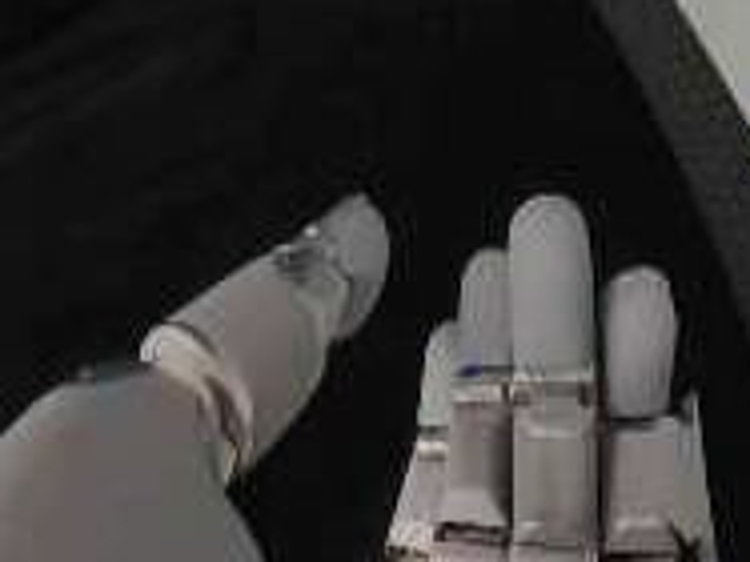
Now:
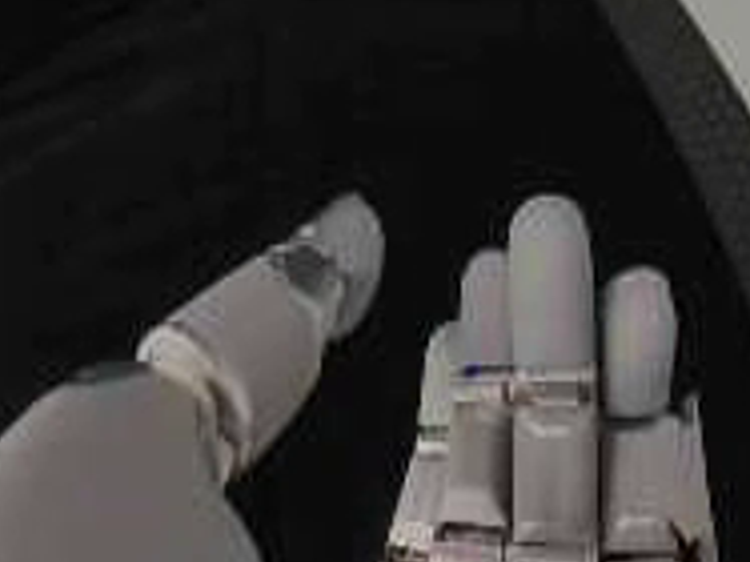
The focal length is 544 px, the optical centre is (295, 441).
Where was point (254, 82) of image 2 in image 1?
[243, 63]
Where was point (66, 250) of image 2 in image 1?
[57, 233]
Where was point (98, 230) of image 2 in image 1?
[89, 213]
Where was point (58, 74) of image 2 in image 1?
[48, 59]
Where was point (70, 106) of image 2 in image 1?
[60, 90]
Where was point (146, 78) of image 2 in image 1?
[136, 61]
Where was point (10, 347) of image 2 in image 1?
[3, 330]
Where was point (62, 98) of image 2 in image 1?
[52, 83]
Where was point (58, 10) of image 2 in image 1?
out of view
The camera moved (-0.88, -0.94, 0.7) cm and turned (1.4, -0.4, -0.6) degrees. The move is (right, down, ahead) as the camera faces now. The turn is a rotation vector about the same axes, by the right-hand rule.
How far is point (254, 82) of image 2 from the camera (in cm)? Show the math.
In image 1: (243, 63)
Lens distortion: too large to triangulate
Depth by eye ≈ 94.9 cm
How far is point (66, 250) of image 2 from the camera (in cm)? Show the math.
In image 1: (57, 233)
Lens distortion: too large to triangulate
Depth by eye ≈ 97.1 cm
